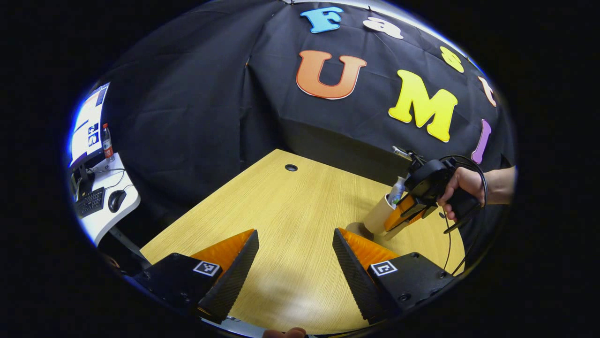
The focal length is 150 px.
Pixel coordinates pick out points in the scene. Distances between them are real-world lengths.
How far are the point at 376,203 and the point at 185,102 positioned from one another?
2.966ft

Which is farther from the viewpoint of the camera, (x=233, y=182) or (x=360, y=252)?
(x=233, y=182)

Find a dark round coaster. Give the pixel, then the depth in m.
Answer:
[356,229], 0.384 m

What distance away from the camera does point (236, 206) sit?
0.361m

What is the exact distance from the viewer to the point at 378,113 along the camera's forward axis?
519mm

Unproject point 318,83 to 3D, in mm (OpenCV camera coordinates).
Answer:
(84, -443, 544)

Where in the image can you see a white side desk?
(106, 207)

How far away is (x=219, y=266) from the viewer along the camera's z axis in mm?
67

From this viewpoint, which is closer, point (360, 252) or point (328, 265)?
point (360, 252)

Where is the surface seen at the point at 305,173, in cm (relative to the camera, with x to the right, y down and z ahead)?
(2.5, 0.1, 59.6)

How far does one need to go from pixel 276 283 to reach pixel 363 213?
1.198ft

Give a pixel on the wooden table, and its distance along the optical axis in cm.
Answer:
[291,211], 40.2 cm

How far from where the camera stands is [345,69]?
48.2 centimetres

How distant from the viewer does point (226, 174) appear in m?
0.765

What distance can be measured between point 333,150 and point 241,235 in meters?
0.608

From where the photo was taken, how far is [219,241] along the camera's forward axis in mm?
258

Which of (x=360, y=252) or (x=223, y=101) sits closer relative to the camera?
(x=360, y=252)

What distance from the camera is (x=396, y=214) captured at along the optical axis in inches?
10.44

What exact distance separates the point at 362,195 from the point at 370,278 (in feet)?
1.747

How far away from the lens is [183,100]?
40.6 centimetres
